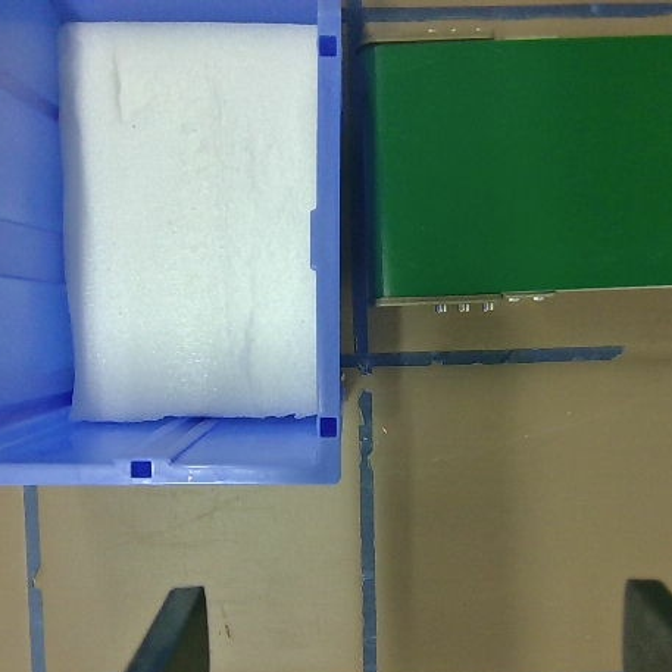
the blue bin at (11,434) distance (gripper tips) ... 31cm
